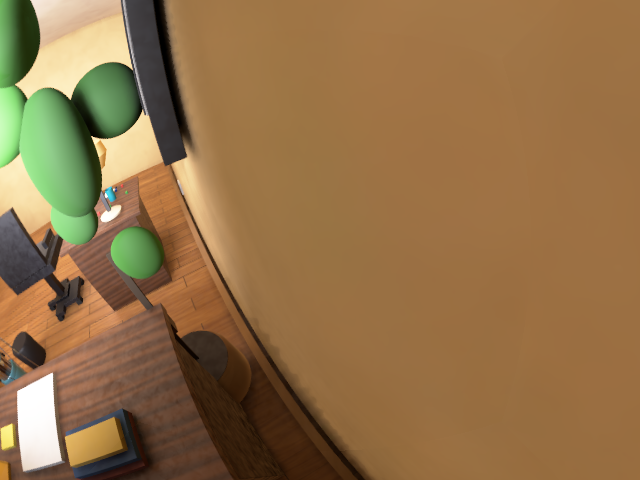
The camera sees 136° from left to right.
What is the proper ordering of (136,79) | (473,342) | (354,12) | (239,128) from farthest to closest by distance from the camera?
(136,79) > (239,128) > (473,342) > (354,12)

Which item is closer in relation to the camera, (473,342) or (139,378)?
(473,342)

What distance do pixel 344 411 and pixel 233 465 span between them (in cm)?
46.4

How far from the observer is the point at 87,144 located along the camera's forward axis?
18.00 inches

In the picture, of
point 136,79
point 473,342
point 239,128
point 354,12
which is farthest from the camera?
point 136,79

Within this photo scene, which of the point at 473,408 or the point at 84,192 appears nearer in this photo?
the point at 473,408

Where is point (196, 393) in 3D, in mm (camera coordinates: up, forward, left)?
(-471, 672, 379)

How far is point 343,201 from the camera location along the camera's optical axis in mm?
119

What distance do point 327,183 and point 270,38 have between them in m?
0.080

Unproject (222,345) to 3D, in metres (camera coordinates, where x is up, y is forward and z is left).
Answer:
(-0.528, 1.214, 0.488)

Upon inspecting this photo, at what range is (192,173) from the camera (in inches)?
28.53

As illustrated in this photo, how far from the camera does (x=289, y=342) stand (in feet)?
1.541

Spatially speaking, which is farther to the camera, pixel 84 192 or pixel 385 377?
pixel 84 192

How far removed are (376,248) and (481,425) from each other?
10.5 centimetres

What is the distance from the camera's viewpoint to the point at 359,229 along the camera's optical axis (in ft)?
0.387

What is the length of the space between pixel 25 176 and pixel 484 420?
17.744 feet

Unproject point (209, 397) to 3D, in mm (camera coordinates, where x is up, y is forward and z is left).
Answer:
(-555, 779, 389)

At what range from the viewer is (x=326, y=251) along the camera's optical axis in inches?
6.21

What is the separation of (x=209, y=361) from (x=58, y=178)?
1.044 meters

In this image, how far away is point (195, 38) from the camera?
0.666 ft

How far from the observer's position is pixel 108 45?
2305 mm

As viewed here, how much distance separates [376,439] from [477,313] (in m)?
0.315

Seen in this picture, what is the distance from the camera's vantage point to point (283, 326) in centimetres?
43.6
